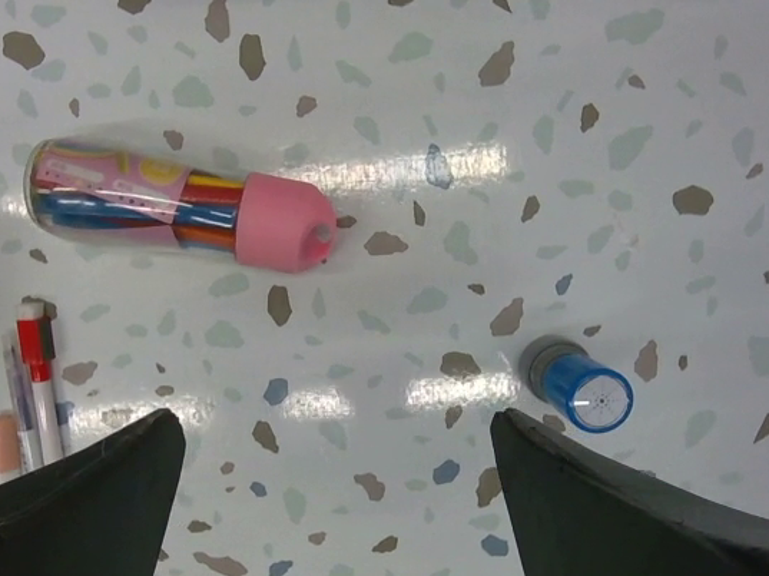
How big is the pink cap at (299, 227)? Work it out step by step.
Real size ~ 4.5 cm
Endpoints: (238, 216), (336, 235)
Apparent size = sqrt((336 - 238)**2 + (235 - 216)**2) = 100 px
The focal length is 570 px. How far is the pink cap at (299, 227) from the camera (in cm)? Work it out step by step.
Distance = focal length * real size / apparent size = 570 * 4.5 / 100 = 25.6 cm
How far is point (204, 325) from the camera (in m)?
0.293
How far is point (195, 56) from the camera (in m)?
0.267
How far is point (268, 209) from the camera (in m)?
0.239
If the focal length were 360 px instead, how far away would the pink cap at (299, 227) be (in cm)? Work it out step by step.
Distance = focal length * real size / apparent size = 360 * 4.5 / 100 = 16.2 cm
